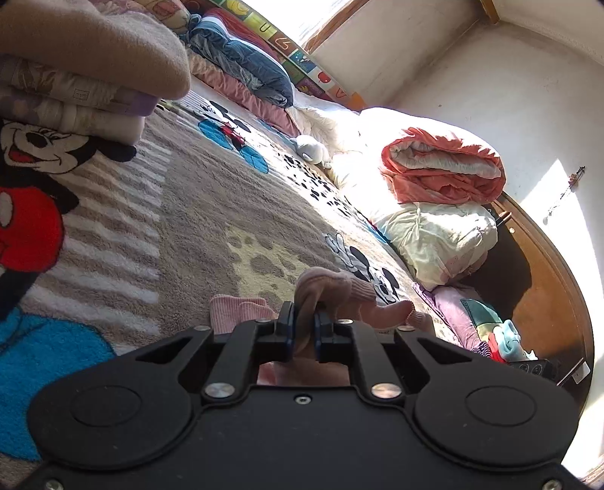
From the viewpoint of this photo, pixel (296, 92) is 137 centimeters away.
The depth of pixel (76, 189) is 17 centimeters.
Looking through the camera, pixel (392, 116) is about 101 centimeters away.
A straight line from pixel (304, 125) to pixel (296, 92) would be 35 centimeters long.
From the viewpoint of this photo, pixel (295, 22) is 124 centimeters away.
Between pixel (166, 128) and pixel (304, 125), the one more in the foreground is pixel (166, 128).
The range from the camera to pixel (345, 76) is 157 centimeters.
